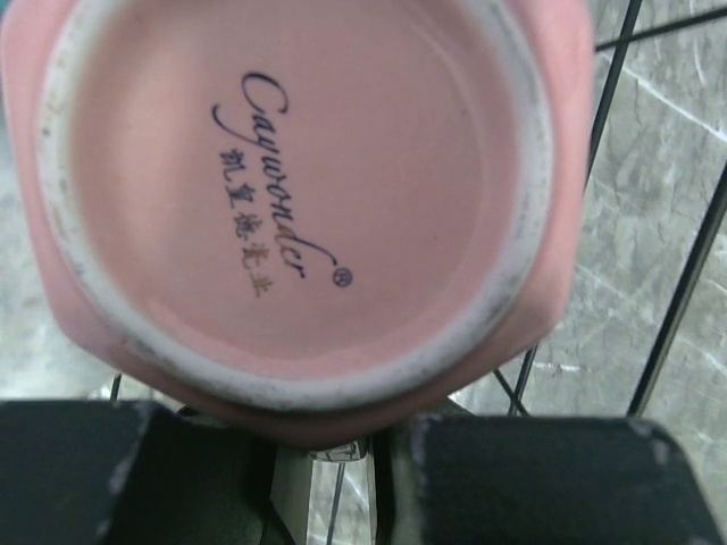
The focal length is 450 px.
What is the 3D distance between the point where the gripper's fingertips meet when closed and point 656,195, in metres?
0.157

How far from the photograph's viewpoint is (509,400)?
0.233 m

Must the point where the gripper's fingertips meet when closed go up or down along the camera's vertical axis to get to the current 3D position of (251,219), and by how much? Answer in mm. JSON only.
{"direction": "up", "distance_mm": 25}

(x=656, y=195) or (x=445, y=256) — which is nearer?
(x=445, y=256)

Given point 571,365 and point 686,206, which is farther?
point 571,365

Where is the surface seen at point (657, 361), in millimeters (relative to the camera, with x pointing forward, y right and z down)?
(226, 152, 44)

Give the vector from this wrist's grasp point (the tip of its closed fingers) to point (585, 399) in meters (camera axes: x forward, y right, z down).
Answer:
(0.084, 0.124, 0.048)

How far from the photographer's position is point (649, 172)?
19.5 centimetres

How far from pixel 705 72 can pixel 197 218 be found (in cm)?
22.0

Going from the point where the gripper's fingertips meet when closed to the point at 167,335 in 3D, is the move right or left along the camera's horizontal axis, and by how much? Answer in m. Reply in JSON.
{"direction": "left", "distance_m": 0.019}

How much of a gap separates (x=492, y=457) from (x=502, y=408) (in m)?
0.222

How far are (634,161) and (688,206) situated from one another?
0.035m

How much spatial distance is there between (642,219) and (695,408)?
0.374 feet

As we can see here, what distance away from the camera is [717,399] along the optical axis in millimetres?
234

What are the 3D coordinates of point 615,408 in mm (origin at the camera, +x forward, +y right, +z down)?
(235, 135, 71)

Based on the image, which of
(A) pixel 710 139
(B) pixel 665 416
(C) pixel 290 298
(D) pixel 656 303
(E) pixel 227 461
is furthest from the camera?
(B) pixel 665 416

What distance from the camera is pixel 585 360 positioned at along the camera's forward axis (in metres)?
0.226

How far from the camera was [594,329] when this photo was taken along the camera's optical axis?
220 mm

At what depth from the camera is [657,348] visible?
0.734ft

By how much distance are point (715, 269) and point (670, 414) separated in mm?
82

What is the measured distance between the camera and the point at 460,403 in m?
0.234

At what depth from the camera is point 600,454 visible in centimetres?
3.2

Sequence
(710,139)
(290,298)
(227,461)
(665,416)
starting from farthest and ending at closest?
1. (665,416)
2. (710,139)
3. (290,298)
4. (227,461)

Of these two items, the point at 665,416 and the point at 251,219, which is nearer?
the point at 251,219

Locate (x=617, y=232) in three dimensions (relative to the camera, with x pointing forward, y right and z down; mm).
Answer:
(204, 118, -20)

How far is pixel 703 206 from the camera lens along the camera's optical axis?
20.0 centimetres

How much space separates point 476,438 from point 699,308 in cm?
24.3
